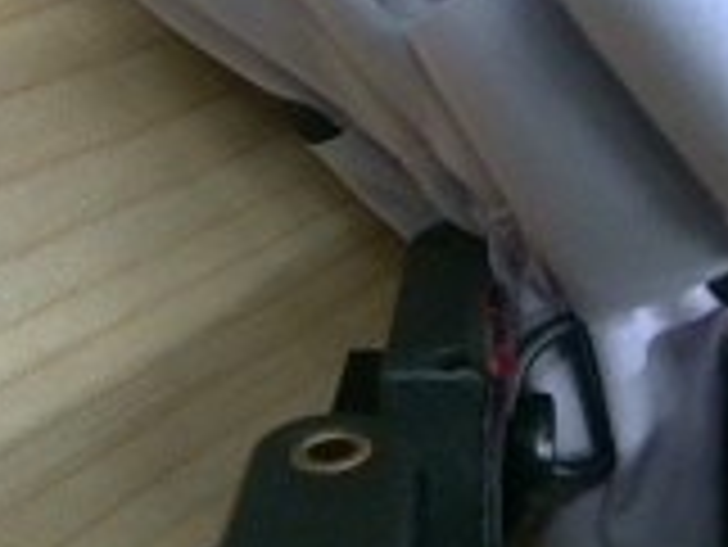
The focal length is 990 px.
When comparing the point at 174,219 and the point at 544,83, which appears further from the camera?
the point at 174,219

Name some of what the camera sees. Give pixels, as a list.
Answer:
- small black ring (567, 404)

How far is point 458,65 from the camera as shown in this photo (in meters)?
0.074

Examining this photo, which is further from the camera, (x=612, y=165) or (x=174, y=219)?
(x=174, y=219)

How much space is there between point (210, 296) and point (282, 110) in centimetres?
2.5

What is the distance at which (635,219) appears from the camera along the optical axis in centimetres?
7.2

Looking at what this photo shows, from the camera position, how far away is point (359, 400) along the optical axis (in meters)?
0.088

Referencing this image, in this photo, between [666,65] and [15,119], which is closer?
[666,65]

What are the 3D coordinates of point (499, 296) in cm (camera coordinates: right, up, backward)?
(1.2, -0.2, -8.8)

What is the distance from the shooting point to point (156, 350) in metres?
0.111

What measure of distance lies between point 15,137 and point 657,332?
0.244 ft

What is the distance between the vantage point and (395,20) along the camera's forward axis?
0.079 metres

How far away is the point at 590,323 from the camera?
82mm

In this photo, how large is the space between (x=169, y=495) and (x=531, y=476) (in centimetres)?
4.2

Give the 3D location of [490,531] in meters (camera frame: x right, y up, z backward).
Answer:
(0.010, -0.020, -0.077)

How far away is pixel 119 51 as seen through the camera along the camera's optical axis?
0.402ft

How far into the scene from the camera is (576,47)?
71 mm
